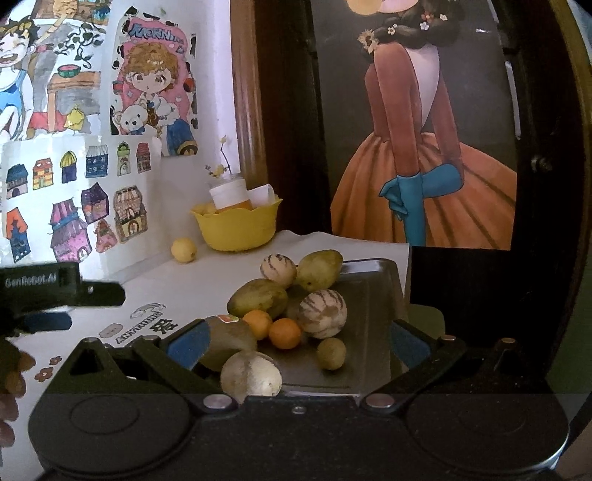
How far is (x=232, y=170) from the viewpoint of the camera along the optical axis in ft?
2.285

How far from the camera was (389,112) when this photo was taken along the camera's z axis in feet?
2.305

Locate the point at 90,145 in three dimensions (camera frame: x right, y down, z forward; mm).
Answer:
(-372, -197, 358)

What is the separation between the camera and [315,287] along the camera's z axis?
36.6cm

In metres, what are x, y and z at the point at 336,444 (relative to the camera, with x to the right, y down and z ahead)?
(0.007, 0.035, 0.042)

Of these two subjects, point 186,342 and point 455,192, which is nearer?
point 186,342

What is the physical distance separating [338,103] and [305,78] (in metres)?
0.144

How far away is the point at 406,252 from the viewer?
51.5cm

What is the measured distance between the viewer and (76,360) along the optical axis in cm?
6.0

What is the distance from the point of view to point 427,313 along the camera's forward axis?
29.39 inches

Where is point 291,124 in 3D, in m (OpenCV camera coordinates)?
(-0.025, -0.415, 0.804)

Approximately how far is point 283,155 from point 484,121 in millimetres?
614

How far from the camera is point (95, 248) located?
39.4cm

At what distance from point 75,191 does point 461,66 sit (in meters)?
0.988

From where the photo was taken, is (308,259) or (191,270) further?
(191,270)

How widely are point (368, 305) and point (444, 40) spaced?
810 mm

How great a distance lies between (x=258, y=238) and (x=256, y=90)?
15.40 inches

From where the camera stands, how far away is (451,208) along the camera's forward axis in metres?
0.725

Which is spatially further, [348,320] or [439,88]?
[439,88]

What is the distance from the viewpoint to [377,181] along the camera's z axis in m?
0.790

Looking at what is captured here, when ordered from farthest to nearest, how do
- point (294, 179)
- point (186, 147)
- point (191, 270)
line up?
point (294, 179), point (186, 147), point (191, 270)

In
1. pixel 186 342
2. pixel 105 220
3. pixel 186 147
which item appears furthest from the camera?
pixel 186 147

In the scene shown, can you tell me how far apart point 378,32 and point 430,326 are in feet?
2.930
